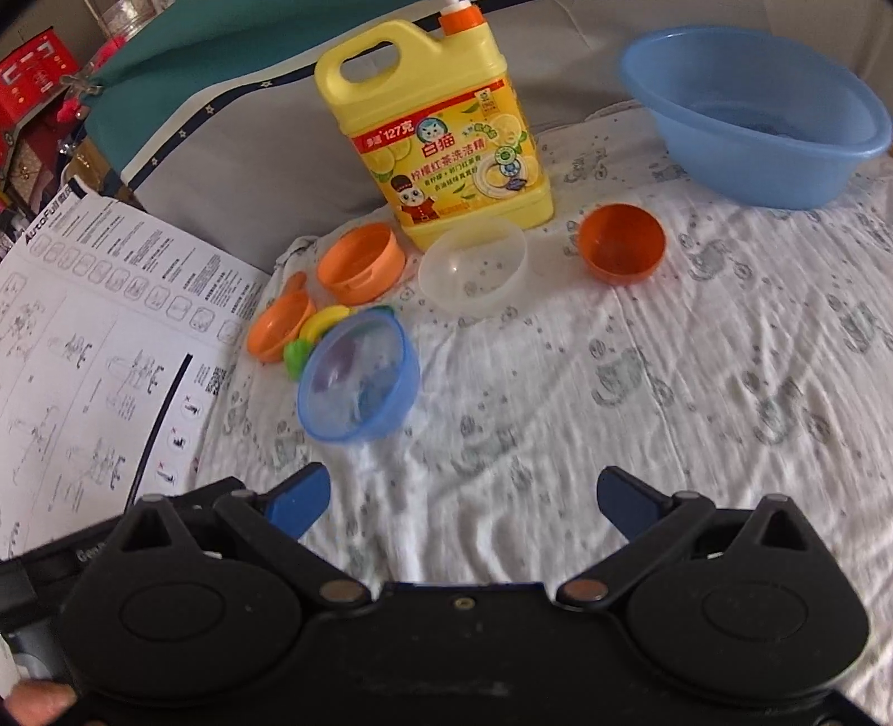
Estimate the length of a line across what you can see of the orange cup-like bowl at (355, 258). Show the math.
Real size ≈ 8.3 cm
Edges: (330, 291), (396, 237)
Apparent size = √((396 − 330)² + (291 − 237)²) = 85 px
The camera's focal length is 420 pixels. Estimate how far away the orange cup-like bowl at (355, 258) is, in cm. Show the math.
Depth = focal length × real size ÷ apparent size = 420 × 8.3 ÷ 85 = 41.0 cm
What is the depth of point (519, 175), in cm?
33.0
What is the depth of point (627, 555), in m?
0.064
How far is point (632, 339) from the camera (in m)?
0.267
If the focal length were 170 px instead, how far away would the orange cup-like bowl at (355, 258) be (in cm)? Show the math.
Depth = focal length × real size ÷ apparent size = 170 × 8.3 ÷ 85 = 16.6 cm
